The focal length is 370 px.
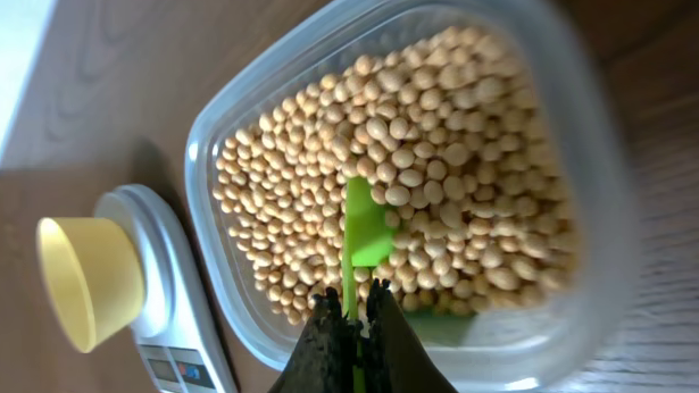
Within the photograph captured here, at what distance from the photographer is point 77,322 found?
342 mm

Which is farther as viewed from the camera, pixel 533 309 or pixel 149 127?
pixel 149 127

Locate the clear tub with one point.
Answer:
[531,337]

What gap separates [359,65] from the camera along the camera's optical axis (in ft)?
0.42

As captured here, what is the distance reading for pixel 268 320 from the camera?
6.66 inches

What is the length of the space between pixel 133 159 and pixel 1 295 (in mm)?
803

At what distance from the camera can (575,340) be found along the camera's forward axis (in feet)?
0.27

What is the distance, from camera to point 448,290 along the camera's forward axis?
13.2 cm

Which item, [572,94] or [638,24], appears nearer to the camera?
[572,94]

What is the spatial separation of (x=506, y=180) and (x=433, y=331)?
0.06m

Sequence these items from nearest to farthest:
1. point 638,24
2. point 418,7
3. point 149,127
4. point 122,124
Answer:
1. point 418,7
2. point 638,24
3. point 149,127
4. point 122,124

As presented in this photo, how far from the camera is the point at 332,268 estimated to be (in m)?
0.16

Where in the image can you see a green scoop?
(366, 227)

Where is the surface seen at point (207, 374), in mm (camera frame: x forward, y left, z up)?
(319, 124, -155)

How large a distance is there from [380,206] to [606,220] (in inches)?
2.76

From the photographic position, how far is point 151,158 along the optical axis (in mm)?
352

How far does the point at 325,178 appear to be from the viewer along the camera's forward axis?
0.15 meters

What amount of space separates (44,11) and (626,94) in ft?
2.00

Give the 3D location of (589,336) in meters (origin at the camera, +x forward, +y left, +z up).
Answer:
(0.080, -0.052, -0.030)
